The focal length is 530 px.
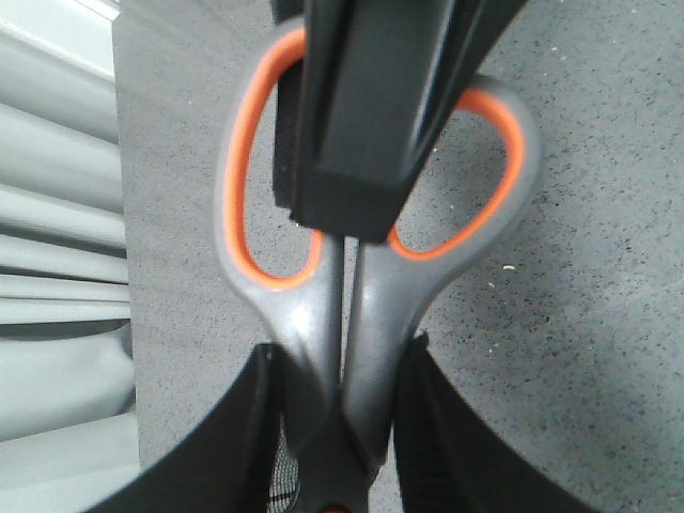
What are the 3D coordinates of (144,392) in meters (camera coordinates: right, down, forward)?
(-0.217, 0.173, 0.582)

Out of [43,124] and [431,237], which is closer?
[431,237]

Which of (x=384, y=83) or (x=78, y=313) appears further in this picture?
(x=78, y=313)

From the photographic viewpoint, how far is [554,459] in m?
0.329

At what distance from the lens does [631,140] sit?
34.6 cm

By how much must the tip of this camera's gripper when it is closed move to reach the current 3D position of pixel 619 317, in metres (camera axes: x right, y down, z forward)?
(0.170, 0.018, 0.209)

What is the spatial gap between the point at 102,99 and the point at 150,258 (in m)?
0.294

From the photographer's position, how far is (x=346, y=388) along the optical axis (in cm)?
10.9

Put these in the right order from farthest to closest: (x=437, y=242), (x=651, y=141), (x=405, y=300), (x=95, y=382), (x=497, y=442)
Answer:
1. (x=95, y=382)
2. (x=437, y=242)
3. (x=651, y=141)
4. (x=405, y=300)
5. (x=497, y=442)

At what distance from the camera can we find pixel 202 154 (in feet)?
2.044

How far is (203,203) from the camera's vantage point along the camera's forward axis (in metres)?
0.600

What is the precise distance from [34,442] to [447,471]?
54.9cm

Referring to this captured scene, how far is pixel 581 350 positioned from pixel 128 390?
0.512 m

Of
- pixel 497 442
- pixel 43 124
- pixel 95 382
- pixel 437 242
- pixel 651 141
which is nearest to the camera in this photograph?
pixel 497 442

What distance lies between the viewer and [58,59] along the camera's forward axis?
737 millimetres

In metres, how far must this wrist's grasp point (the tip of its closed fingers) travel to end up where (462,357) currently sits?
0.282

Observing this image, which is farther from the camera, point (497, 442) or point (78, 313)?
point (78, 313)

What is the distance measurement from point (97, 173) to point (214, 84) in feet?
0.733

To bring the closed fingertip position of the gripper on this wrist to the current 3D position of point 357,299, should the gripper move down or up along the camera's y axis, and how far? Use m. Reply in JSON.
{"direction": "up", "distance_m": 0.020}

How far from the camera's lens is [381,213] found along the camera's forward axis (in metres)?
0.100

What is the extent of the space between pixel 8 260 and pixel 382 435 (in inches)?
23.34

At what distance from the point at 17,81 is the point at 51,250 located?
238mm

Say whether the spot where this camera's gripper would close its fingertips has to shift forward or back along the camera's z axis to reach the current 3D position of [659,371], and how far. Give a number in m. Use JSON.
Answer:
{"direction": "forward", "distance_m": 0.190}

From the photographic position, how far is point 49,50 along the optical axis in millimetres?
729

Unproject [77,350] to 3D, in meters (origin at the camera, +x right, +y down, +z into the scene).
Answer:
(-0.299, 0.130, 0.600)

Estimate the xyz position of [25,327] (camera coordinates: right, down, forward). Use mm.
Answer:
(-337, 98, 565)

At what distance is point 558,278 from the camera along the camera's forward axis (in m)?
0.352
